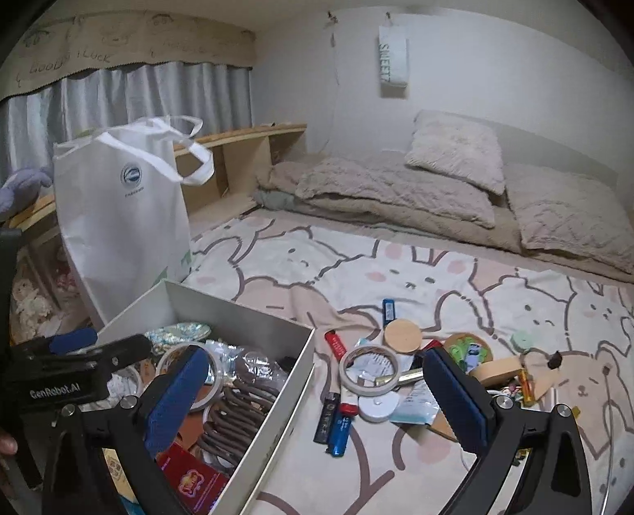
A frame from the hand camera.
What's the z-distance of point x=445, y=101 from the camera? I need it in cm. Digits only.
85.7
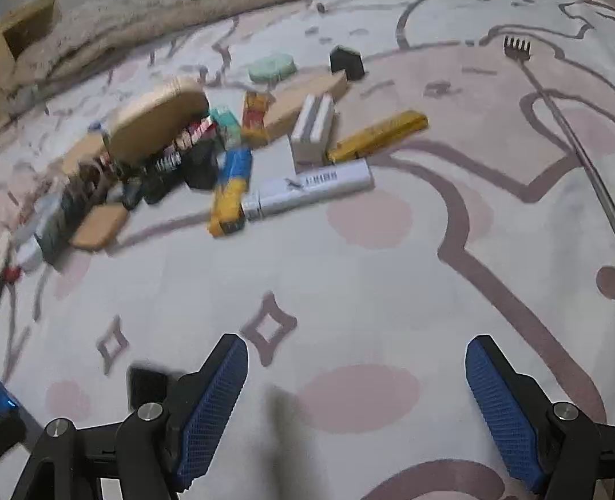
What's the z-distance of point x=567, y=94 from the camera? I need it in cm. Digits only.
21.0
